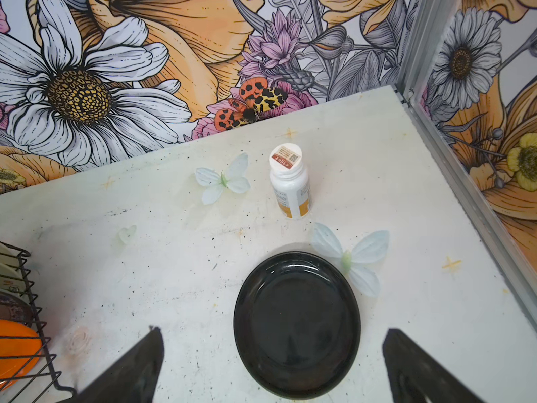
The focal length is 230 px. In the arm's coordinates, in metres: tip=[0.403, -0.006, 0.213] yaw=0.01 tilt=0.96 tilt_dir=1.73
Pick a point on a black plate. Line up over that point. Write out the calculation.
Black plate: pixel (296, 318)
Where the gripper would land: (305, 339)
Offset right in the image ≈ -0.009 m
Offset up in the image ≈ 0.022 m
Image right, in the arm's axes = (cos(yaw), sin(yaw)) = (cos(0.01), sin(0.01)) = (1.000, 0.010)
Image up, in the arm's axes = (-sin(yaw), cos(yaw)) = (-0.010, 1.000)
Move = offset right × image right + offset up × image up = -0.009 × (1.000, 0.010) + 0.022 × (-0.010, 1.000) = (-0.009, 0.022) m
Target = tip + move = (0.403, -0.006) + (-0.009, 0.022) = (0.394, 0.016) m
Length of the move = √((-0.009)² + 0.022²) = 0.024 m
Lined up to begin with (within 0.02 m)? 0.024 ≥ 0.02, so no
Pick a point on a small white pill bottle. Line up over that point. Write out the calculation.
Small white pill bottle: pixel (288, 175)
Where the gripper would land: (305, 339)
Offset right in the image ≈ -0.002 m
Offset up in the image ≈ 0.157 m
Image right, in the arm's axes = (cos(yaw), sin(yaw)) = (cos(0.01), sin(0.01)) = (1.000, 0.010)
Image up, in the arm's axes = (-sin(yaw), cos(yaw)) = (-0.010, 1.000)
Move = offset right × image right + offset up × image up = -0.002 × (1.000, 0.010) + 0.157 × (-0.010, 1.000) = (-0.004, 0.157) m
Target = tip + move = (0.403, -0.006) + (-0.004, 0.157) = (0.399, 0.151) m
Length of the move = √((-0.004)² + 0.157²) = 0.157 m
Lined up to begin with (within 0.02 m)? 0.157 ≥ 0.02, so no
